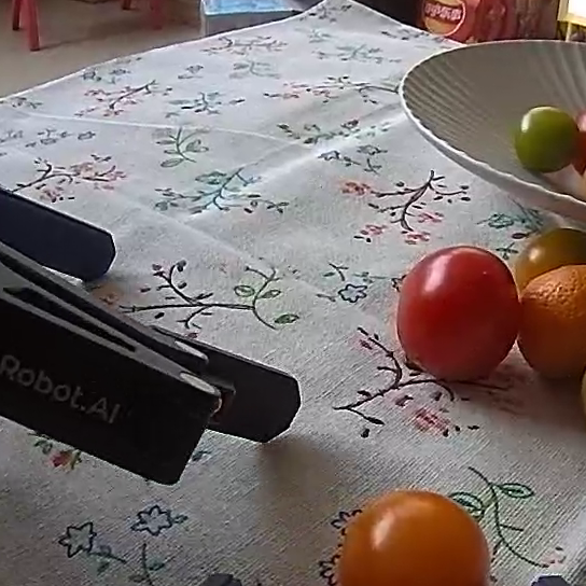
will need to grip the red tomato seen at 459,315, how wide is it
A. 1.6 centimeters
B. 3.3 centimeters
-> B.
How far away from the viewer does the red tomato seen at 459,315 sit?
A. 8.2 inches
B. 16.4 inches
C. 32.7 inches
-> A.
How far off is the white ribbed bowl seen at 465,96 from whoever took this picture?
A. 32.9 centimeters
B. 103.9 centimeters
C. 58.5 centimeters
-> A.
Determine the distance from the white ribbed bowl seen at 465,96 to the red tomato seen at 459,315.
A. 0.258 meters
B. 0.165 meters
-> B.
